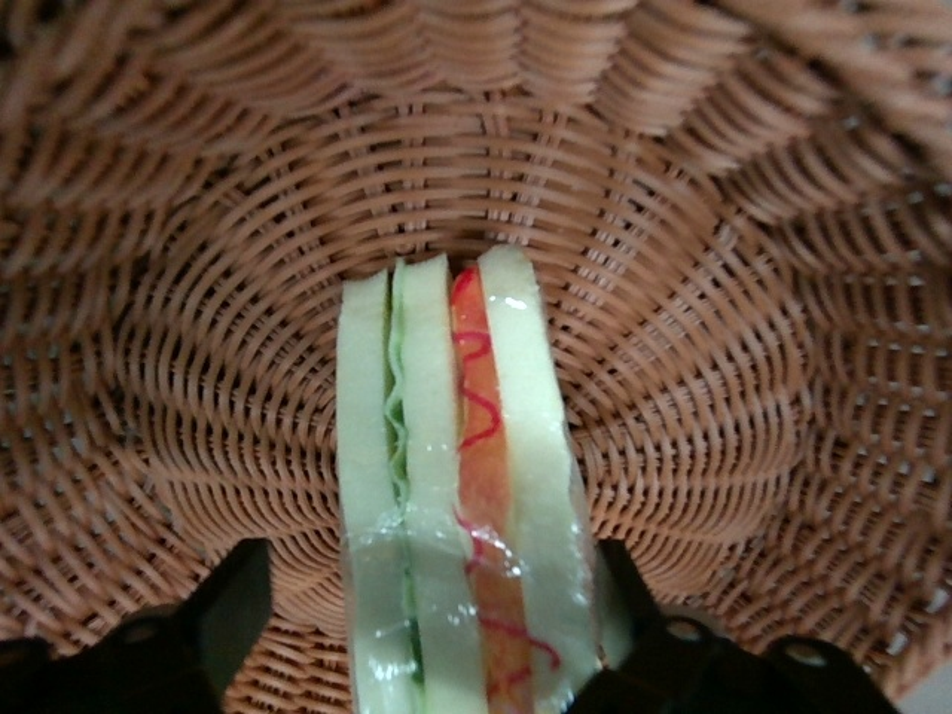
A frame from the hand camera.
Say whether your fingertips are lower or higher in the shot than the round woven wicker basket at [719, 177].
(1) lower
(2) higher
1
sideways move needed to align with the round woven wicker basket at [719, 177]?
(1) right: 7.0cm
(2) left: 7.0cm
1
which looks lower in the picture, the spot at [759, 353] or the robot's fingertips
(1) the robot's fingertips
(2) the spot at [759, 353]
1
